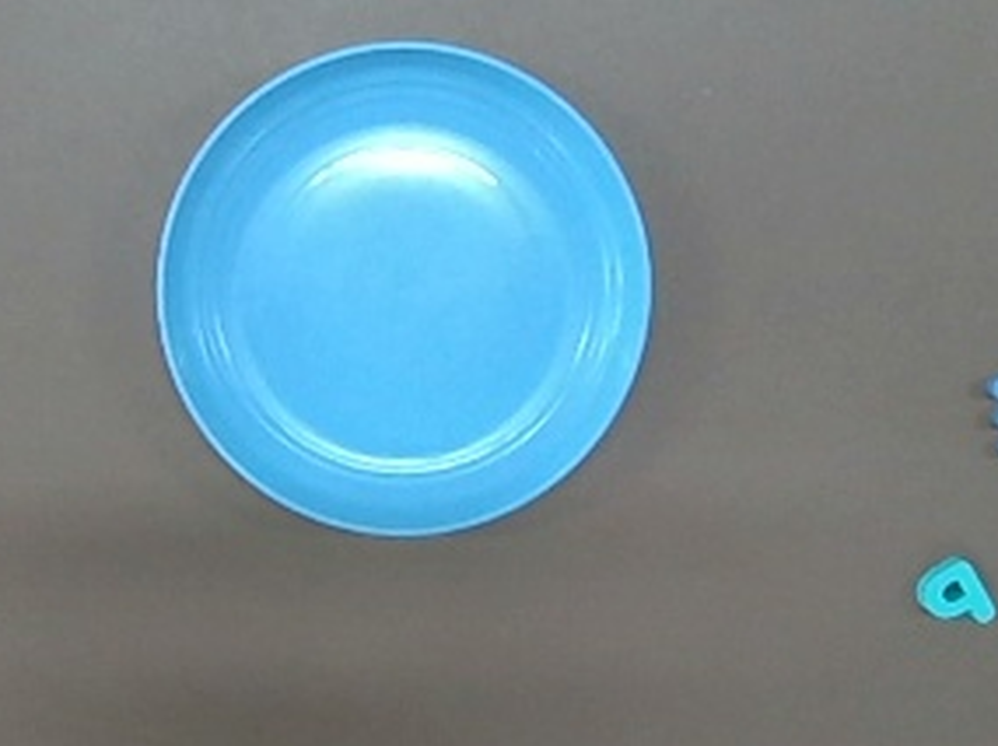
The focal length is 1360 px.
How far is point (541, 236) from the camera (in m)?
0.558
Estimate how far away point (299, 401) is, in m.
0.569
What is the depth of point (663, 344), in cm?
57.4
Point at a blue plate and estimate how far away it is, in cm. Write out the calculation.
Location: (404, 292)
Endpoints: (229, 464), (580, 112)
Apparent span = sqrt((580 - 229)^2 + (464 - 112)^2) = 497 px
Real span ≈ 19.8 cm
Distance from the camera = focal length * real span / apparent span = 1360 * 19.8 / 497 = 54.2 cm
